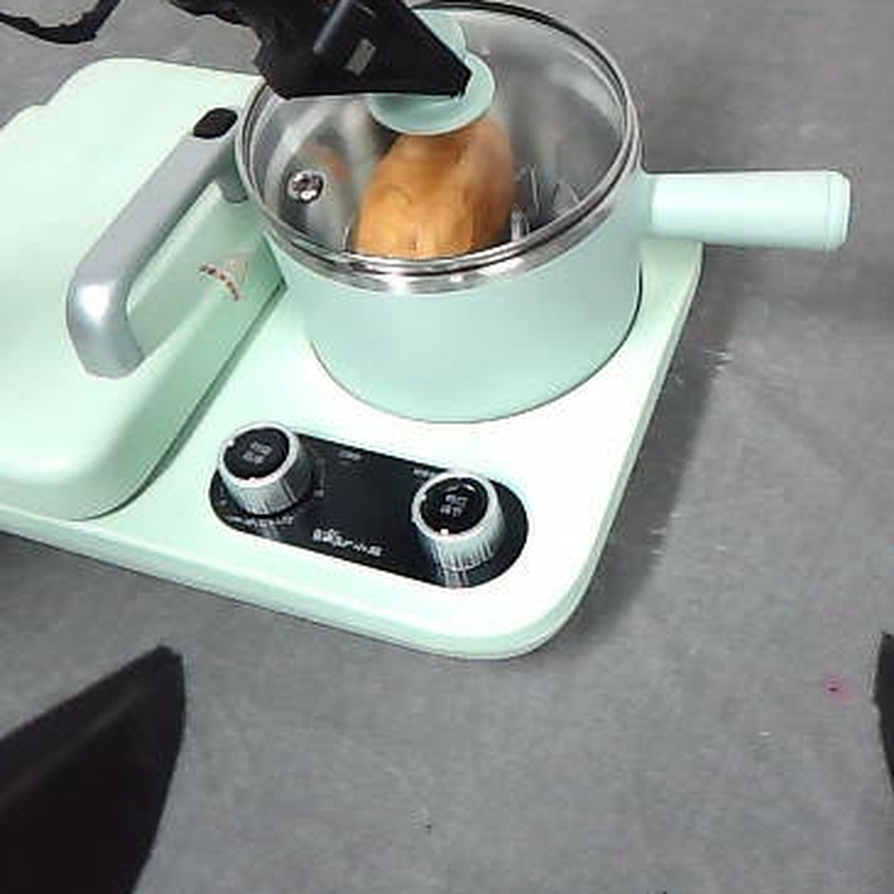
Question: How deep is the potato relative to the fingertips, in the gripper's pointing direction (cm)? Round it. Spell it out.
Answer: Thirty-three centimetres

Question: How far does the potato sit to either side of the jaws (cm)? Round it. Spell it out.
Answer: Four centimetres to the left

